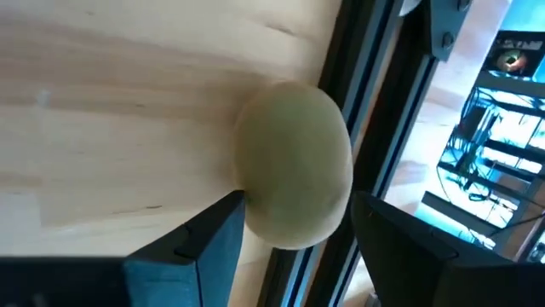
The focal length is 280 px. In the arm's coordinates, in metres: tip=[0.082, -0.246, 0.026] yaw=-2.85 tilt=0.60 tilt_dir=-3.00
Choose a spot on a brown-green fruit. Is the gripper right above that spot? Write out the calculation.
Brown-green fruit: pixel (293, 177)
Going straight down, the gripper lands at: (300, 202)
Gap right in the image ≈ -0.003 m
Gap up in the image ≈ 0.010 m
Image right, in the arm's axes = (cos(yaw), sin(yaw)) = (cos(-2.85), sin(-2.85)) = (-0.958, -0.287)
Image up, in the arm's axes = (-sin(yaw), cos(yaw)) = (0.287, -0.958)
Move = gap right × image right + gap up × image up = -0.003 × (-0.958, -0.287) + 0.010 × (0.287, -0.958) = (0.006, -0.009) m
New position = tip + move = (0.082, -0.246) + (0.006, -0.009) = (0.088, -0.255) m
Distance to move = √(0.006² + (-0.009)²) = 0.011 m
Lined up (within 0.02 m)? 0.011 < 0.02, so yes
